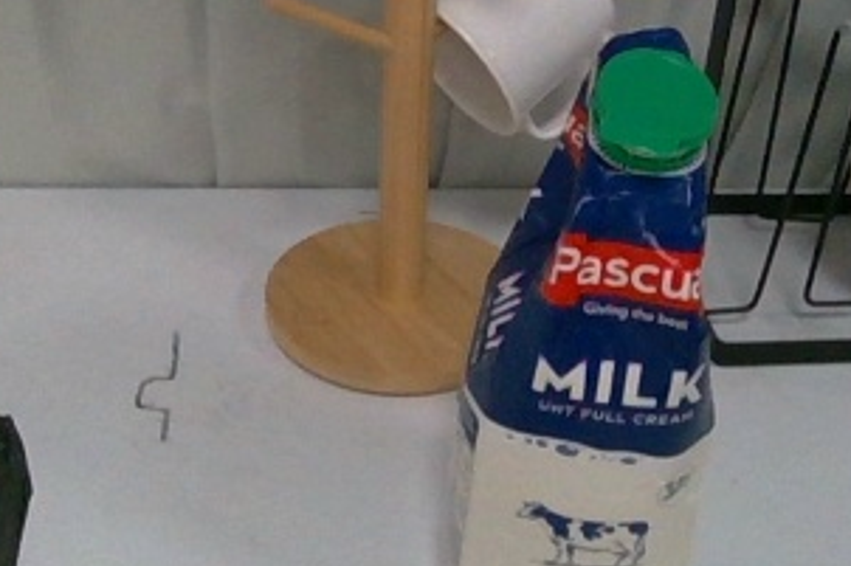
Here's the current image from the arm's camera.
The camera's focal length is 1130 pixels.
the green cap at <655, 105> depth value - 27.5 cm.
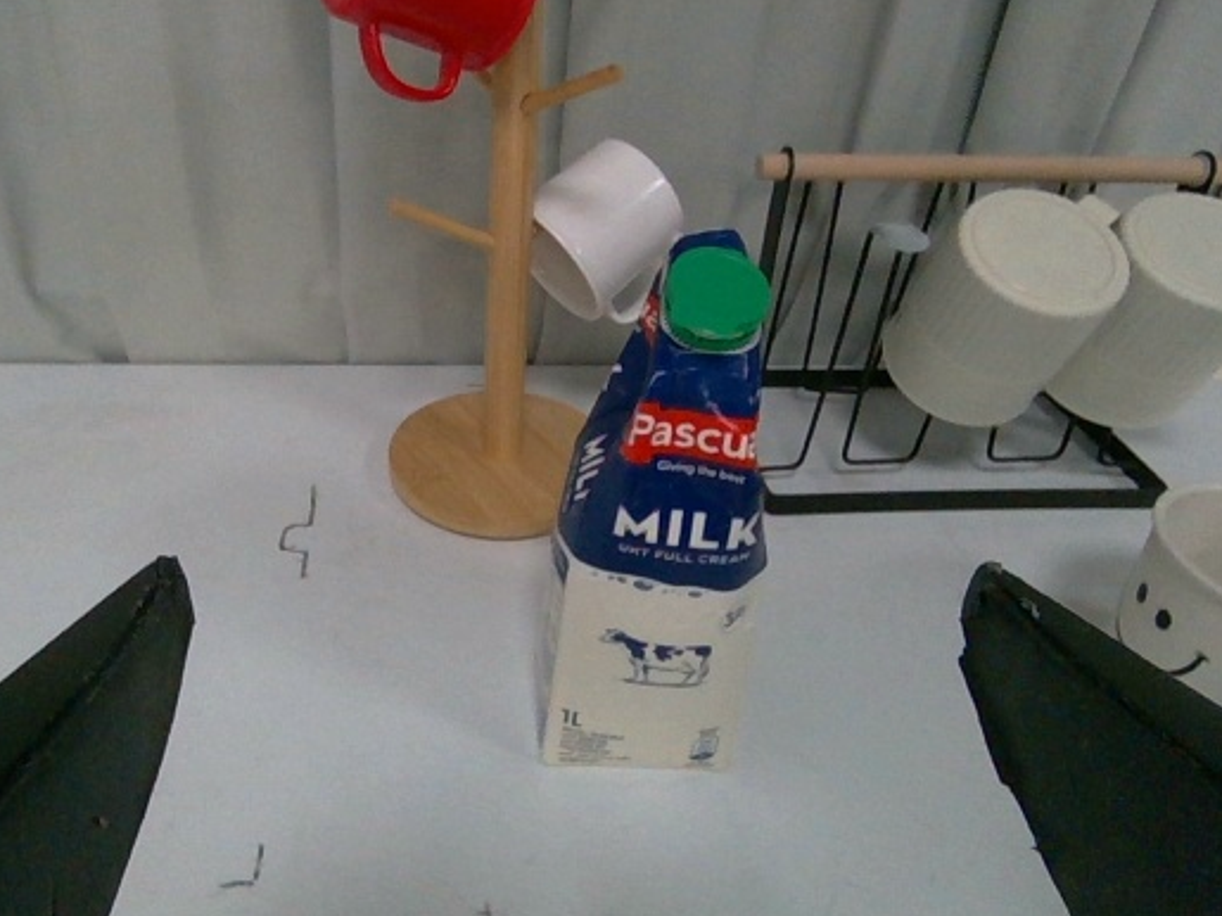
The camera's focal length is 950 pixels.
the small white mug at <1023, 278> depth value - 41.6 cm.
